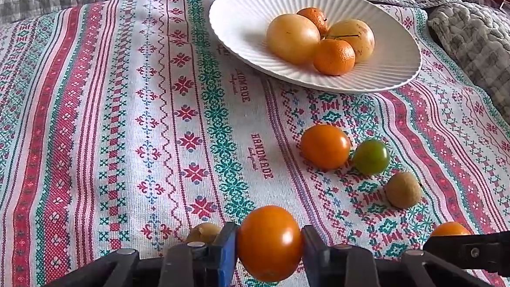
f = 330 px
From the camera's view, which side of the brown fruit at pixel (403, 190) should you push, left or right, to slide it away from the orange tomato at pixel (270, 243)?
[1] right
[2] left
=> 2
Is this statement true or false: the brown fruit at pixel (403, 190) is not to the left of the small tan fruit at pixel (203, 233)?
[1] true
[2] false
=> 1
